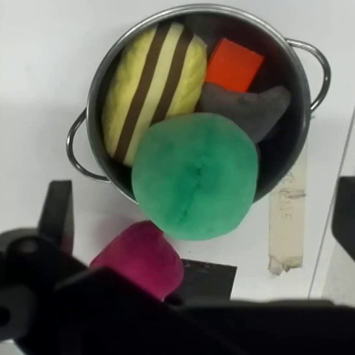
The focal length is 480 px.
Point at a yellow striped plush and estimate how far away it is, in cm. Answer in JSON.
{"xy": [152, 87], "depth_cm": 26.7}
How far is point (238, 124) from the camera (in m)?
0.266
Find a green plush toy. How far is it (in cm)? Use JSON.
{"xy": [195, 175], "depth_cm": 22.7}
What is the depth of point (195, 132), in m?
0.233
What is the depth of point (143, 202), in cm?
25.2
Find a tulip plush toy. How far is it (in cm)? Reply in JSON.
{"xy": [141, 258], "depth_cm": 30.7}
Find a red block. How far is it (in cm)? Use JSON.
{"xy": [234, 65], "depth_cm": 29.0}
